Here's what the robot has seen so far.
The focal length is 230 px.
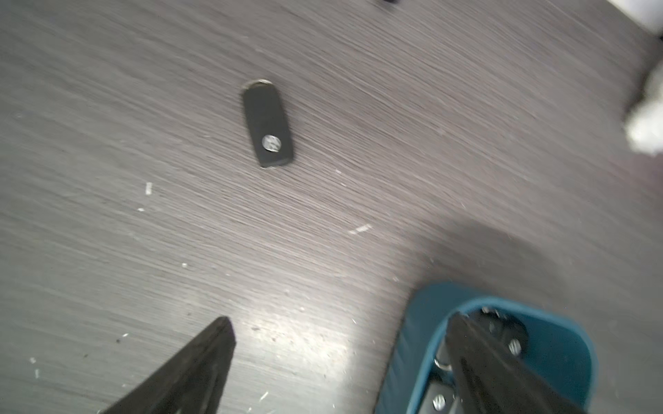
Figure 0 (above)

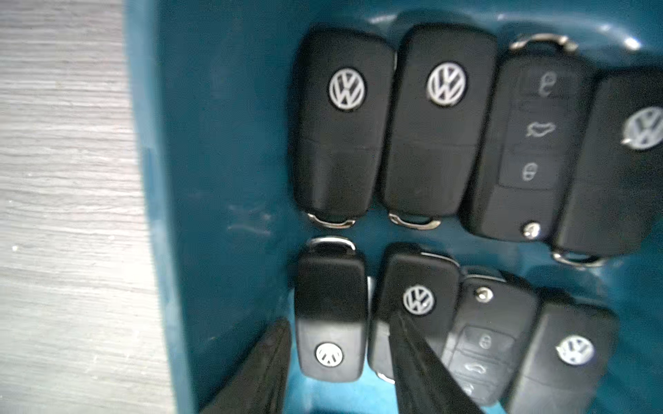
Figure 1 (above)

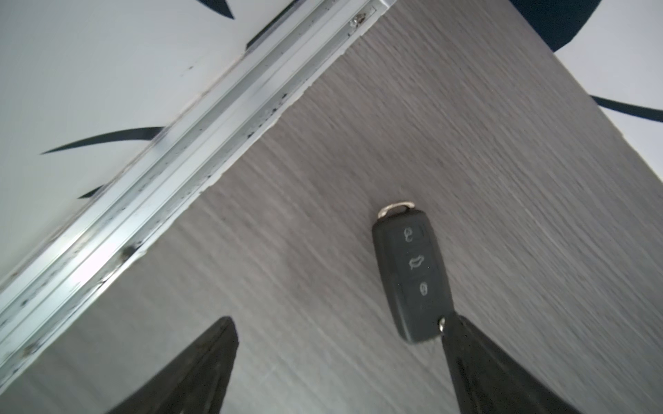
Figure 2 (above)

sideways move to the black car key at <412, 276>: right by 40 millimetres
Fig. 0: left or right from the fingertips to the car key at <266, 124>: left
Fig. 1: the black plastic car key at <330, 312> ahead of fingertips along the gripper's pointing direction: 10 millimetres
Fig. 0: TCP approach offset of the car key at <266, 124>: 135 millimetres
